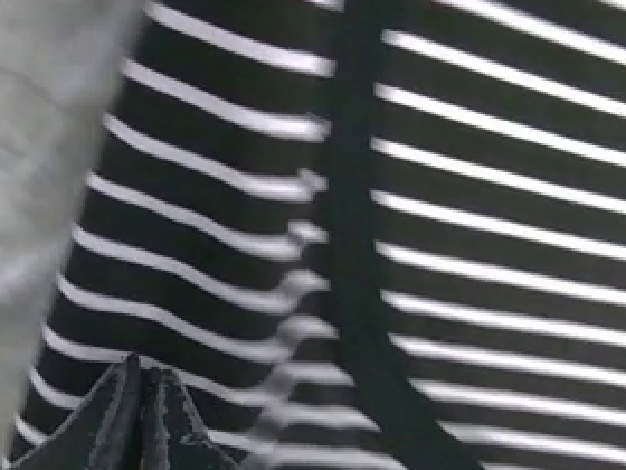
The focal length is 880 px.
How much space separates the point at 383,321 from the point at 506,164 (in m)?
0.037

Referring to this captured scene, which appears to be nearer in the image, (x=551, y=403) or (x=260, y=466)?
(x=260, y=466)

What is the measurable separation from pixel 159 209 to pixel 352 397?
59 mm

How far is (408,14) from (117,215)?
0.059 metres

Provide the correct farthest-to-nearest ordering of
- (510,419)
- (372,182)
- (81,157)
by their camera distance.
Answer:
1. (510,419)
2. (372,182)
3. (81,157)

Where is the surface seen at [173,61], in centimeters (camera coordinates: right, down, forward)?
(-2.2, -2.7, 13.8)

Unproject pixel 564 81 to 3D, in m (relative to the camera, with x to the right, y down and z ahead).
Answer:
(0.045, -0.028, 0.170)

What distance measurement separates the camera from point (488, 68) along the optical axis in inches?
6.42

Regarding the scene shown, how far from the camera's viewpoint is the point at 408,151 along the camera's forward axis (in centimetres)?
16.2

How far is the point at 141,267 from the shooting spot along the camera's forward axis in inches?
5.80

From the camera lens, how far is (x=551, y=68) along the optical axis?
16.8 cm

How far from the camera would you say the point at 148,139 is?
0.141m

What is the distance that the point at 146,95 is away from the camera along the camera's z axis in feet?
0.456

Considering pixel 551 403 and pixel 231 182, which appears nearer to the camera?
pixel 231 182

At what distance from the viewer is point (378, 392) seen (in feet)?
0.589

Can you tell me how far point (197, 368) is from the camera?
0.157 meters

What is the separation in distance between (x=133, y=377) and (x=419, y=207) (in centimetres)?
6.3

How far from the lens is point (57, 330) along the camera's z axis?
0.480ft

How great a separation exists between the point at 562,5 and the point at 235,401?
0.092 m

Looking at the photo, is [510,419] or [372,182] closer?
[372,182]

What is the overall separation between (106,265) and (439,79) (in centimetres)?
6.7

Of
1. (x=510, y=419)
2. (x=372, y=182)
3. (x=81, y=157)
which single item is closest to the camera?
(x=81, y=157)

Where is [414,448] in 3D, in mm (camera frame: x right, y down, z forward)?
(21, 45, 188)
